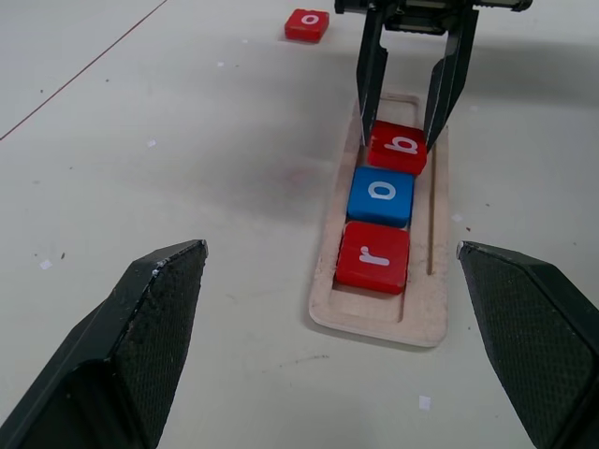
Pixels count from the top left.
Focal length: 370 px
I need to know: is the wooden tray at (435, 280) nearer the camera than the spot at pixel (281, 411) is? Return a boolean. false
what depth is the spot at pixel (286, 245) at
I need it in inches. 7.0
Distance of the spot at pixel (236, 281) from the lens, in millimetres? 166
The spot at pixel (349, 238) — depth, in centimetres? 17.3
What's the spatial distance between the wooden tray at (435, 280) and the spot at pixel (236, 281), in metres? 0.089
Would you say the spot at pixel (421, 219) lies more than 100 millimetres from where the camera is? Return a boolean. true
